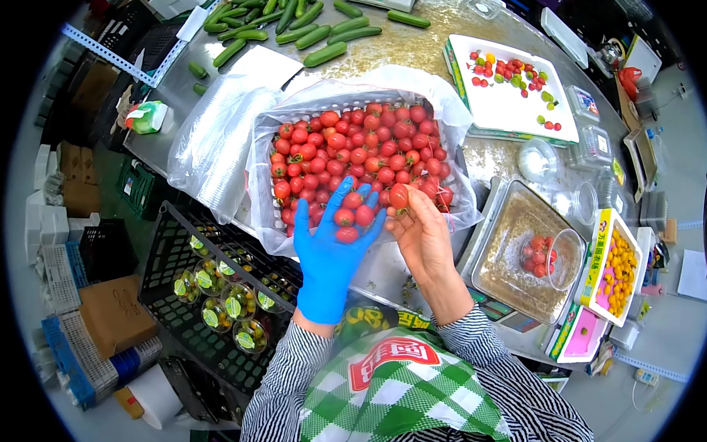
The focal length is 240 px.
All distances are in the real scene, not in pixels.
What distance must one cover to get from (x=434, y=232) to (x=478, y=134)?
362 millimetres

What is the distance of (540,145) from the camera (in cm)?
44.9

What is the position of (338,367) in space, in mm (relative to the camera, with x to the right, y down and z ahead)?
(-22, 188, 262)

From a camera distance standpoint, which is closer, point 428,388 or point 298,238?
point 428,388

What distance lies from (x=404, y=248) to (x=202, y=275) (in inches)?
23.07

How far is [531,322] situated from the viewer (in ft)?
1.505

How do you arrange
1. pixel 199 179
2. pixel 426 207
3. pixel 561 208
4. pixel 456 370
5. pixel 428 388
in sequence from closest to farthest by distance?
pixel 428 388 < pixel 456 370 < pixel 426 207 < pixel 199 179 < pixel 561 208

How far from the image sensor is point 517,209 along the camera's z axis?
0.408 m

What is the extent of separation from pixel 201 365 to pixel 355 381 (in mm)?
530

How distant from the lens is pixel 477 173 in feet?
1.689

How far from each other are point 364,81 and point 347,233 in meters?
0.252

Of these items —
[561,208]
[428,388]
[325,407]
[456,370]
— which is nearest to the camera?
[428,388]

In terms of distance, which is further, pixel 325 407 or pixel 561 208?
pixel 561 208

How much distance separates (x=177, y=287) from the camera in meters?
0.575

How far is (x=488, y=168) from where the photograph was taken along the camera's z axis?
20.30 inches

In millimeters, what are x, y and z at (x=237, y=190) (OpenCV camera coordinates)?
(-247, -66, 457)

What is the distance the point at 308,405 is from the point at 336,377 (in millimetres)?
53

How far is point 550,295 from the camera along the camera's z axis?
1.324 feet

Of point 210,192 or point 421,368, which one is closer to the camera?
point 421,368

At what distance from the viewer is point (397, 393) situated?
15.5 centimetres

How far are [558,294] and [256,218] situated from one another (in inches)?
27.76

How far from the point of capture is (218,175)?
428 millimetres

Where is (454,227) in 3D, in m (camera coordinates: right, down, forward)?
(0.165, 0.010, 0.362)
